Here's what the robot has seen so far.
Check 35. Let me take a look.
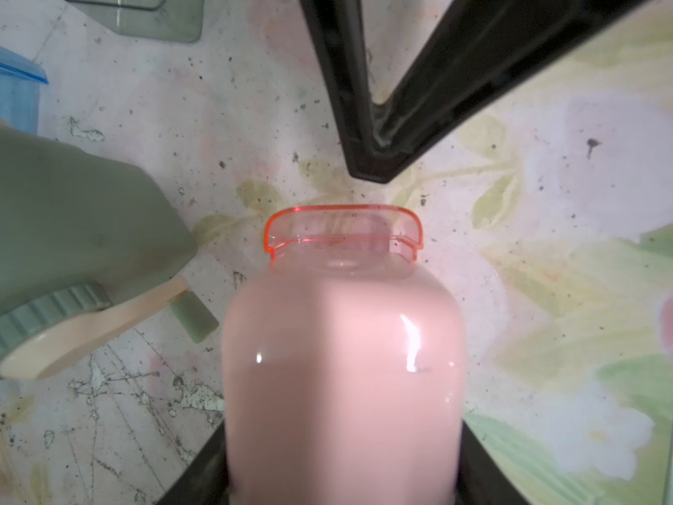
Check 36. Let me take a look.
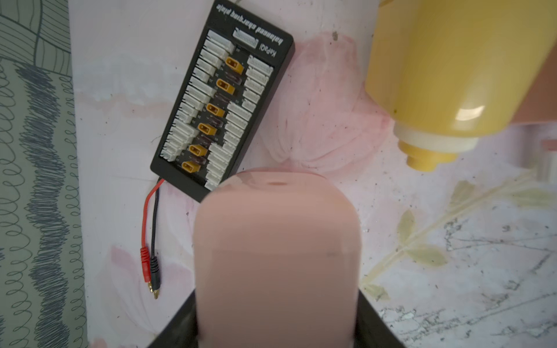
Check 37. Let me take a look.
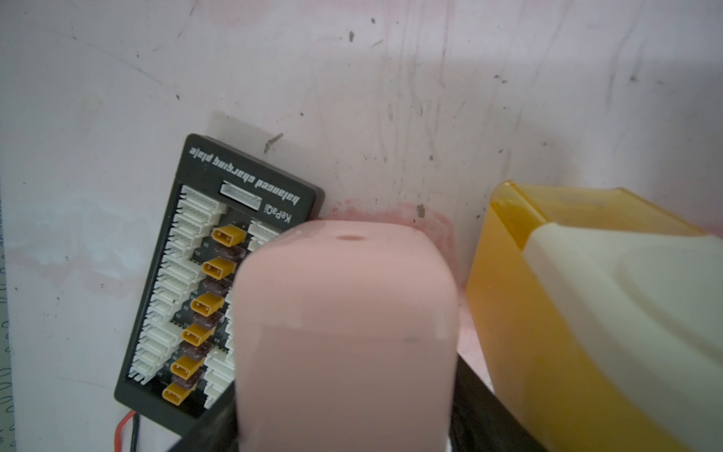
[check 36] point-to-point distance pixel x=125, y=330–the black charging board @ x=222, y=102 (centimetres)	27.2
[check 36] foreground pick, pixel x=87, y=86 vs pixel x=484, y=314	pixel x=484, y=314
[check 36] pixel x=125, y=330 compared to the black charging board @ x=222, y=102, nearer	black charging board @ x=222, y=102
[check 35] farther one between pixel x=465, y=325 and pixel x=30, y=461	pixel x=30, y=461
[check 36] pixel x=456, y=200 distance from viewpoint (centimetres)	14.8
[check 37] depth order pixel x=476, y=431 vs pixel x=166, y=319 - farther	pixel x=166, y=319
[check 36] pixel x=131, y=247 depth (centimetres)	20.9
